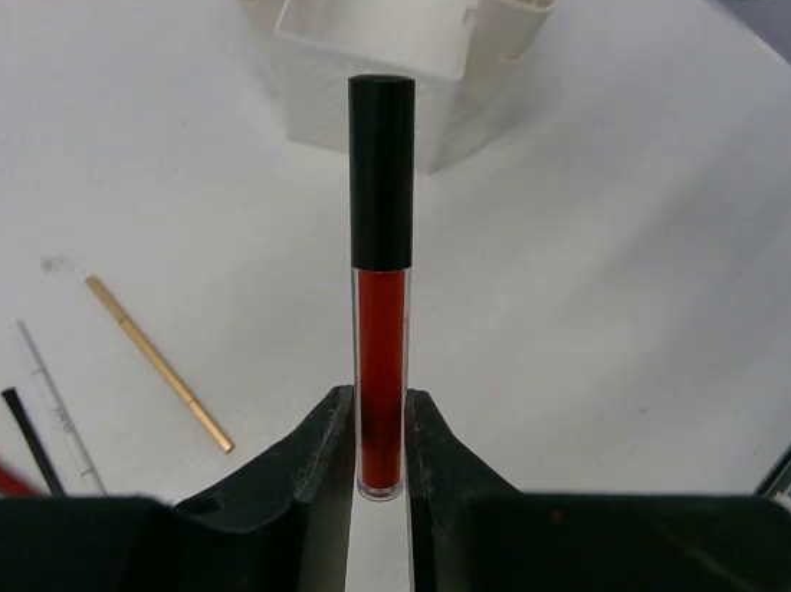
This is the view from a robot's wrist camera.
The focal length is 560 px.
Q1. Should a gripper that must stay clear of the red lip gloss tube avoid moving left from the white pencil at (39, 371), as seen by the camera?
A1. no

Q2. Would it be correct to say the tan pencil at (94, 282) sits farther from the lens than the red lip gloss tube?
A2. yes

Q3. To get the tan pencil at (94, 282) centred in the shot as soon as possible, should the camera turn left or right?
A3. left

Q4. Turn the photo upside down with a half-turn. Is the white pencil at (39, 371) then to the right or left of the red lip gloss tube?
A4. right

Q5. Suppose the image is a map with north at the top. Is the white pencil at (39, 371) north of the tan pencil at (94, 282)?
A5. no

